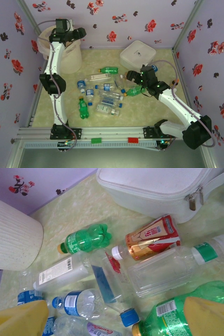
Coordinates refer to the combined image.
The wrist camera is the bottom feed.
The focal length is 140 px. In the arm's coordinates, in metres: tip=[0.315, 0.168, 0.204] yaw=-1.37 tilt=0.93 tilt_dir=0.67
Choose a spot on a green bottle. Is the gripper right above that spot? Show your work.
Green bottle: pixel (164, 315)
Going straight down, the gripper lands at: (164, 303)
Error right in the image ≈ 0.000 m
Error up in the image ≈ -0.015 m
Image right, in the arm's axes = (cos(yaw), sin(yaw)) = (cos(-1.37), sin(-1.37)) = (0.199, -0.980)
Image up, in the arm's axes = (-sin(yaw), cos(yaw)) = (0.980, 0.199)
Move = error right × image right + error up × image up = 0.000 × (0.199, -0.980) + (-0.015) × (0.980, 0.199) = (-0.015, -0.003) m
New position = tip + move = (0.315, 0.168) + (-0.015, -0.003) = (0.300, 0.165) m
Length of the move = √((-0.015)² + (-0.003)²) = 0.015 m
Lined up (within 0.02 m)? 0.015 < 0.02, so yes
